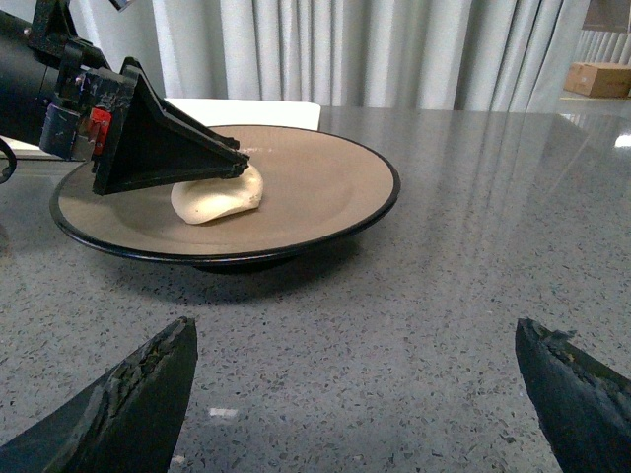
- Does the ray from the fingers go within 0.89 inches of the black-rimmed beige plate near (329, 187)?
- no
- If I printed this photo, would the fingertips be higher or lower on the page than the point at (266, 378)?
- higher
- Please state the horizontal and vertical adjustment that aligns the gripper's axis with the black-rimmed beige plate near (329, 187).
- right 0.1 inches / down 1.8 inches
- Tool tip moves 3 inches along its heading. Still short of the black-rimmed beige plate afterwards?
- yes
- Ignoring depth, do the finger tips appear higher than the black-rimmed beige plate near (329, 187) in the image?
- no
